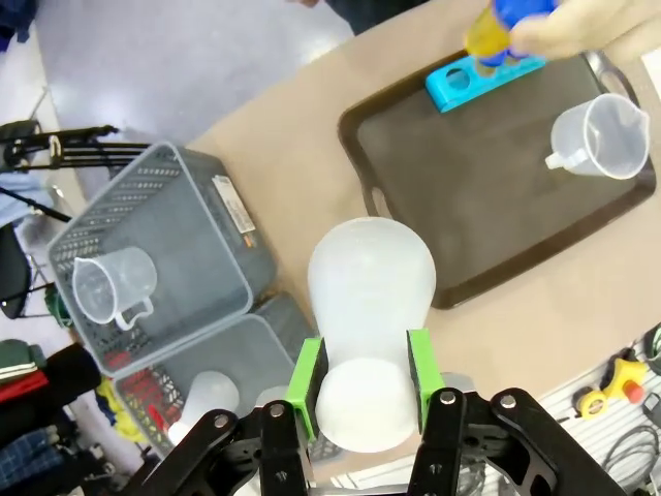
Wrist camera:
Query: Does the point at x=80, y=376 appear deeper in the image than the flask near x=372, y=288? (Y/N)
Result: Y.
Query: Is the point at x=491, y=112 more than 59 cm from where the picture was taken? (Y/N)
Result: N.
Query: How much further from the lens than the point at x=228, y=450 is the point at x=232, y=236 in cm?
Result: 33.2 cm.
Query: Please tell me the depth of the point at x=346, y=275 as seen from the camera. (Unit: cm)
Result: 18.8 cm.
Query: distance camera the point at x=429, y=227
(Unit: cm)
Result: 47.9 cm.
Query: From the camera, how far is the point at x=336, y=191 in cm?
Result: 49.5 cm.
